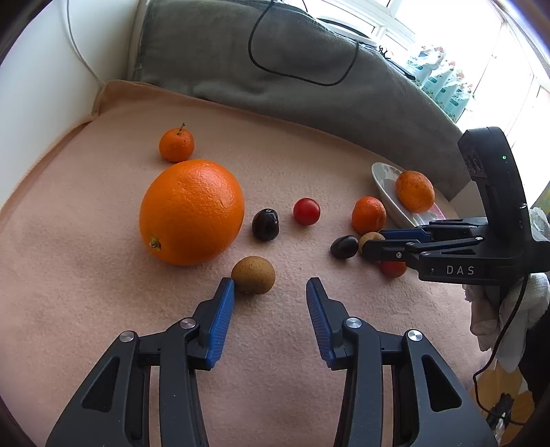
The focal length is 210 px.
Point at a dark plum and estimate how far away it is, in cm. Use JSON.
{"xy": [265, 224], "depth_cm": 16.0}
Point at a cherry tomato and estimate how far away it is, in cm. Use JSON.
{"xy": [306, 210], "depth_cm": 18.1}
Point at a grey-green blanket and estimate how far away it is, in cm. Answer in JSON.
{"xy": [275, 65], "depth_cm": 24.1}
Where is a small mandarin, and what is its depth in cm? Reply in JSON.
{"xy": [176, 144], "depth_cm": 17.9}
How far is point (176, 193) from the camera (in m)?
0.099
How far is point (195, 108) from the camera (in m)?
0.272
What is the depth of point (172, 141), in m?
0.176
